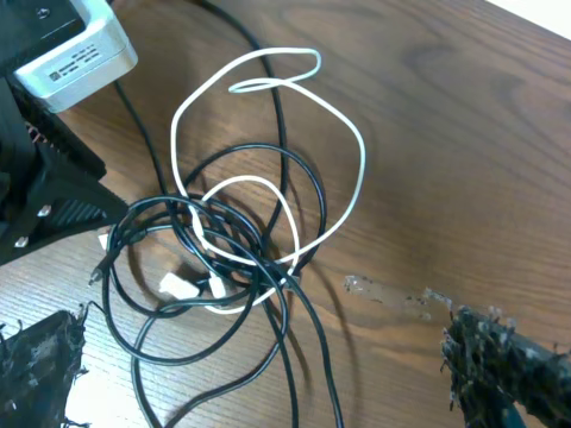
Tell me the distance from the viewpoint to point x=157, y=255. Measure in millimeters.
Somewhere near 300 mm.
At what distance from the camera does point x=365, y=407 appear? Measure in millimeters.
It's 317 mm away.
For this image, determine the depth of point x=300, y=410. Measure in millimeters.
It's 307 mm away.
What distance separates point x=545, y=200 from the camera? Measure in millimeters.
Around 375 mm.
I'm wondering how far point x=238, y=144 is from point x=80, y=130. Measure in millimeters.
129 mm
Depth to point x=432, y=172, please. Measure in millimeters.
It's 356 mm away.
